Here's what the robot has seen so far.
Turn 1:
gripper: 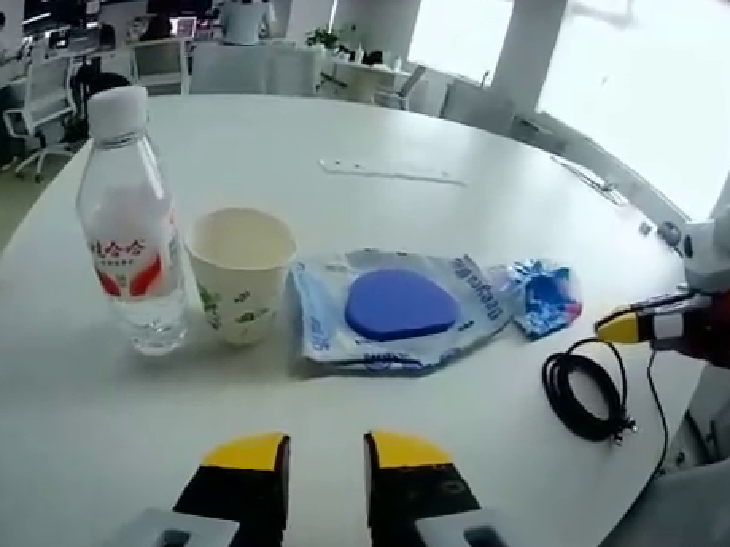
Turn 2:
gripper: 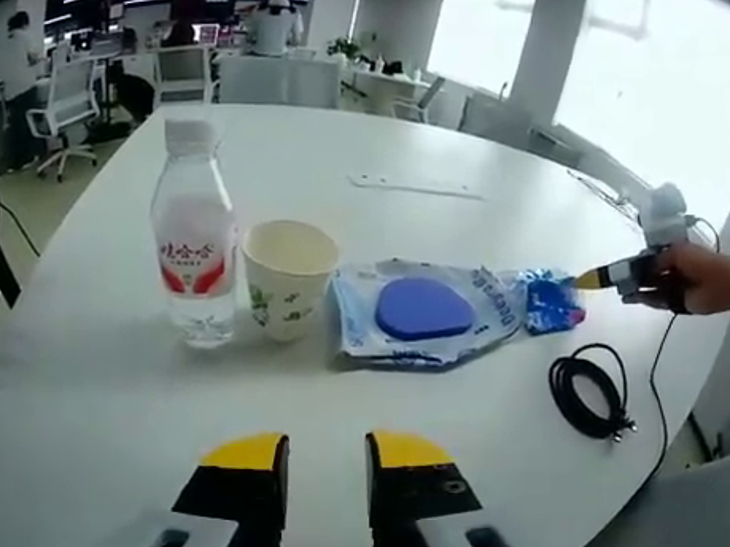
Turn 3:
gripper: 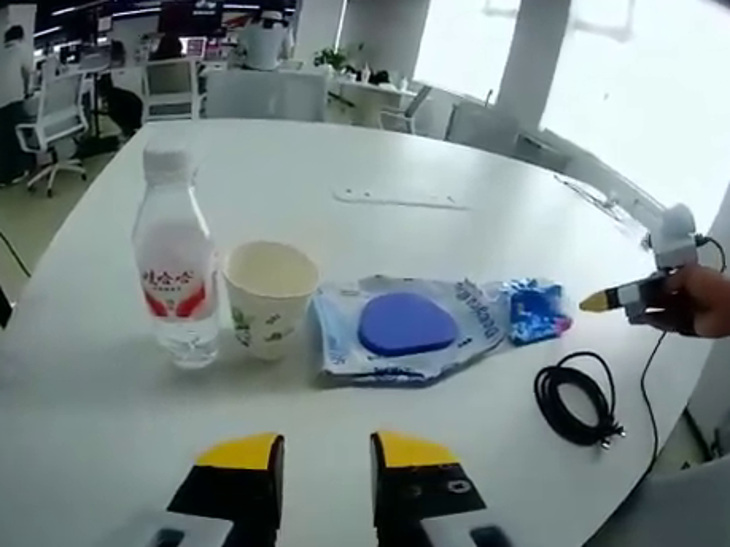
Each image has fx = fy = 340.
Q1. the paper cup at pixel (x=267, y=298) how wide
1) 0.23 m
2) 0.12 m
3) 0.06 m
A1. 3) 0.06 m

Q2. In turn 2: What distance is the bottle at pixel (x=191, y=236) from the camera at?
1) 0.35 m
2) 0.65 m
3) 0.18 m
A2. 3) 0.18 m

